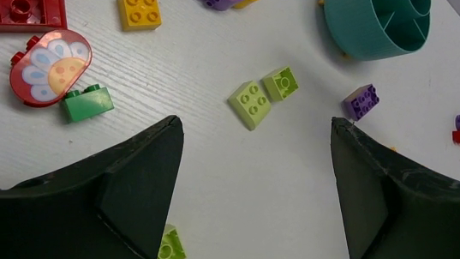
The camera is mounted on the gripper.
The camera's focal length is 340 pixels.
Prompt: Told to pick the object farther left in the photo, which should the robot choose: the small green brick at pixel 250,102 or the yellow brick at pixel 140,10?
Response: The yellow brick.

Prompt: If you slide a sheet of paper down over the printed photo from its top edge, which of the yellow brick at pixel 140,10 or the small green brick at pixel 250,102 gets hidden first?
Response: The yellow brick.

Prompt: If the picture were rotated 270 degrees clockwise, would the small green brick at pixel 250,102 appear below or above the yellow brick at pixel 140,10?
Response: Above.

